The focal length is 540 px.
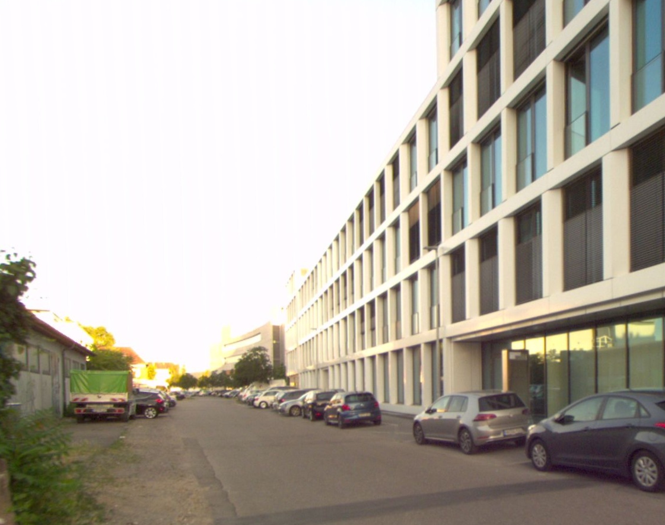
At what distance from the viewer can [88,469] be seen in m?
10.5

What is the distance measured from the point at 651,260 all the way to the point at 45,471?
11059mm

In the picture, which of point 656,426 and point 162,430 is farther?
point 162,430

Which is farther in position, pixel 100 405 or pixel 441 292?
pixel 100 405

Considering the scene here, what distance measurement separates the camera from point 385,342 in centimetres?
3203

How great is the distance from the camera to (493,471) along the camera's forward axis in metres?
9.53

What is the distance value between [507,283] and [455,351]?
5.26 meters

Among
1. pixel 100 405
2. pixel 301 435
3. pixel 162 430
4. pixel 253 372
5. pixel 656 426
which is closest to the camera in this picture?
pixel 656 426

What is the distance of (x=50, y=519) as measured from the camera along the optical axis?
547 centimetres

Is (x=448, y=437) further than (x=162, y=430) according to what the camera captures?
No

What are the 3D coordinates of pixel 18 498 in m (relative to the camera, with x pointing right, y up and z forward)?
(-2.87, -2.22, 5.35)

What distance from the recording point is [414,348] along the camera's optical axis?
26722 mm

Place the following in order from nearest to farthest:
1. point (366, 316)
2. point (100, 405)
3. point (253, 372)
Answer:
1. point (100, 405)
2. point (366, 316)
3. point (253, 372)

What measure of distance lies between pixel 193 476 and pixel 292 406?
2018 cm

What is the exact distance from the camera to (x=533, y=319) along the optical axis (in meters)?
15.0

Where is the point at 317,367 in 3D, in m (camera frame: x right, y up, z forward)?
(-1.20, -10.53, 55.57)

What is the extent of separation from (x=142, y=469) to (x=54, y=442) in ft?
20.3

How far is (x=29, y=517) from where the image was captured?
5554 mm

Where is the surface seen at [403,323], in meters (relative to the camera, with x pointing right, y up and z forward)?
(3.68, -2.95, 27.27)

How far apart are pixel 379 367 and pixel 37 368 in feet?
87.8

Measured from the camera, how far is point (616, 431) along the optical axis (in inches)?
280

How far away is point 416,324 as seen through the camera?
26.9 metres

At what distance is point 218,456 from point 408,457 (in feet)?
16.8
